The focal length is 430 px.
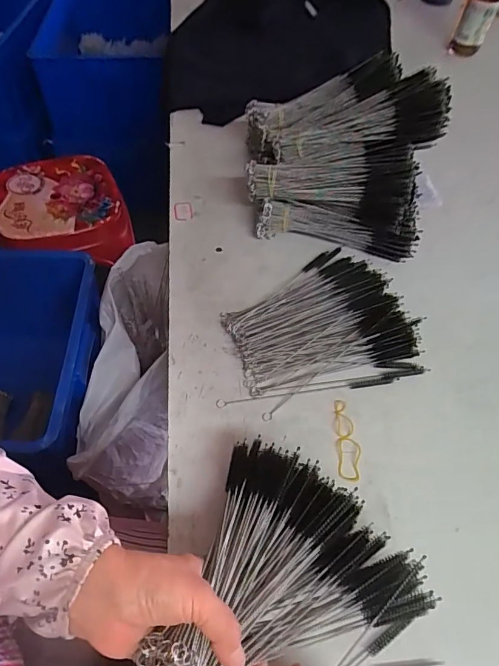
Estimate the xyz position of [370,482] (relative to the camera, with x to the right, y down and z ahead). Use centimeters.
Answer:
(11.7, 14.6, 40.7)

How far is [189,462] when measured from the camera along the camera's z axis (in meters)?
0.402

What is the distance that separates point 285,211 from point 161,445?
41.5 centimetres

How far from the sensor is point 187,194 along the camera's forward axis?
66.7cm

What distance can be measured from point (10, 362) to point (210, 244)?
61.1cm

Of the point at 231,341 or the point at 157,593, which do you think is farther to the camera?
the point at 231,341

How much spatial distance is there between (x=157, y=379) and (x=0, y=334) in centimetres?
47.8

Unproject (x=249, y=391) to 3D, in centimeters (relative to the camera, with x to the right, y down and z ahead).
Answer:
(-0.1, 6.5, 46.3)

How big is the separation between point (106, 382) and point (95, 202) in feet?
1.490

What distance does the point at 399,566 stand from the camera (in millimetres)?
302

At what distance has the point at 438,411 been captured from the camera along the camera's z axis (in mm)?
464

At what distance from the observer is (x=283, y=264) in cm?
59.4

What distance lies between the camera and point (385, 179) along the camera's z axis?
56.3 cm

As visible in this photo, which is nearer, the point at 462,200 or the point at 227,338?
the point at 227,338

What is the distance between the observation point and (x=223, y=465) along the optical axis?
1.317 feet

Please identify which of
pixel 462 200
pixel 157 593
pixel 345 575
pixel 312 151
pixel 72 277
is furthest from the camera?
pixel 72 277

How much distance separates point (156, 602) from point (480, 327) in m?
0.473

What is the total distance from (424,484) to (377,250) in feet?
1.020

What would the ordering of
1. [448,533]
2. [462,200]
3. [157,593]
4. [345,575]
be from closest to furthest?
[157,593] → [345,575] → [448,533] → [462,200]

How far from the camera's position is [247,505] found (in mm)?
328

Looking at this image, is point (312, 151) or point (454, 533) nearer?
point (454, 533)

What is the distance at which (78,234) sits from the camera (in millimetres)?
945

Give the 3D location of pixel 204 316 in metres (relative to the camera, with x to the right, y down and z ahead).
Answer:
(-0.055, -0.016, 0.531)
